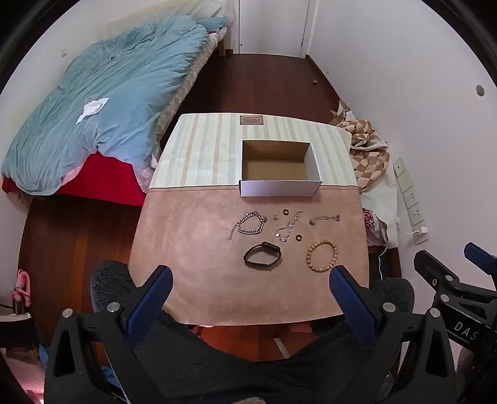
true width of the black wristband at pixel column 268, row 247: 7.3cm.
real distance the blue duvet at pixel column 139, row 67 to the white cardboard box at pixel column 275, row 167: 77.3cm.
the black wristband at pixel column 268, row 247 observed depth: 37.2cm.
